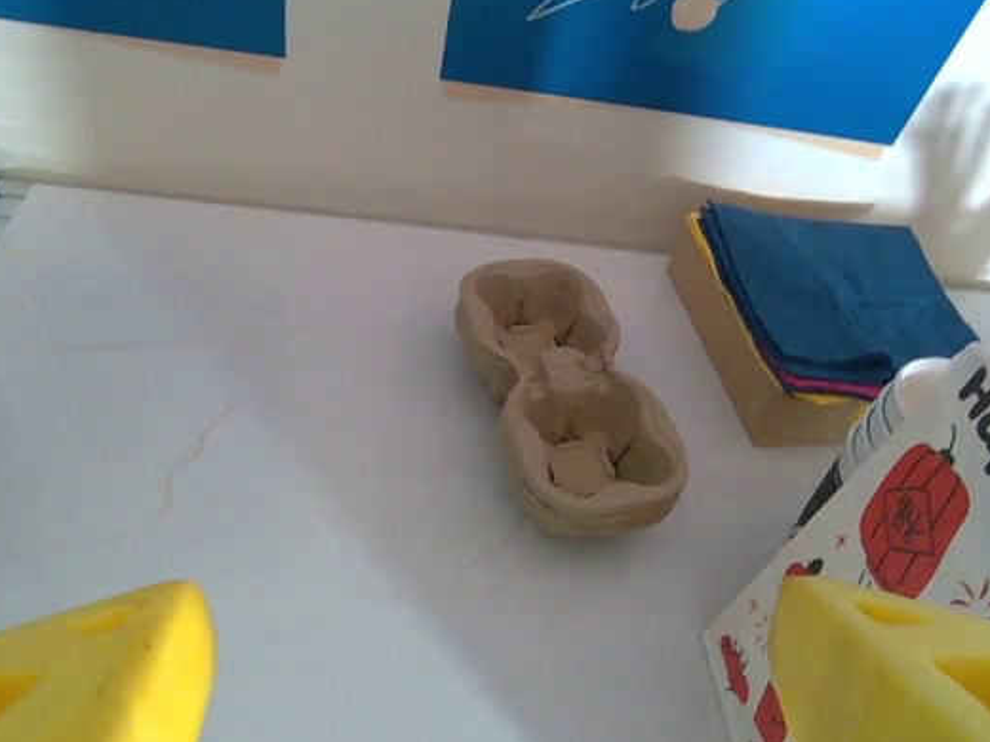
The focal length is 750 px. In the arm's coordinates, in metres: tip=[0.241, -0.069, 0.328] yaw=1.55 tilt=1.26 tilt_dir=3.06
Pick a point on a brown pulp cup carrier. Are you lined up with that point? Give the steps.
Brown pulp cup carrier: at (594, 449)
Spot straight below the gripper: below the image
Error right in the image: about 0.127 m
Error up in the image: about 0.263 m
Image right, in the arm's axes = (cos(yaw), sin(yaw)) = (cos(1.55), sin(1.55)) = (0.021, 1.000)
Image up, in the arm's axes = (-sin(yaw), cos(yaw)) = (-1.000, 0.021)
Move = error right * image right + error up * image up = 0.127 * (0.021, 1.000) + 0.263 * (-1.000, 0.021) = (-0.260, 0.133) m
New position = tip + move = (0.241, -0.069) + (-0.260, 0.133) = (-0.019, 0.064) m
Distance to move = sqrt((-0.260)^2 + 0.133^2) = 0.292 m
Lined up (within 0.02 m)? 0.292 >= 0.02, so no
